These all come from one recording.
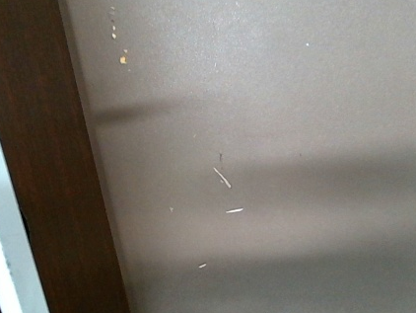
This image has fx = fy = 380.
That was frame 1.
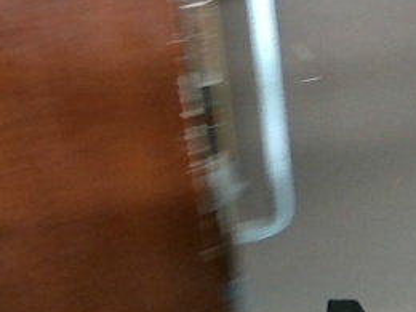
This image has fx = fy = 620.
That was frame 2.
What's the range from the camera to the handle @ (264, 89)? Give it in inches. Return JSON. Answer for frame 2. {"result_in": 19.7}
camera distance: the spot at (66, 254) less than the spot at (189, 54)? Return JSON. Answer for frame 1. {"result": true}
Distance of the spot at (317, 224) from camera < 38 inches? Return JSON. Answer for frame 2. {"result": true}
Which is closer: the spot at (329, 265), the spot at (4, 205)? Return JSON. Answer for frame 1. {"result": "spot at (4, 205)"}
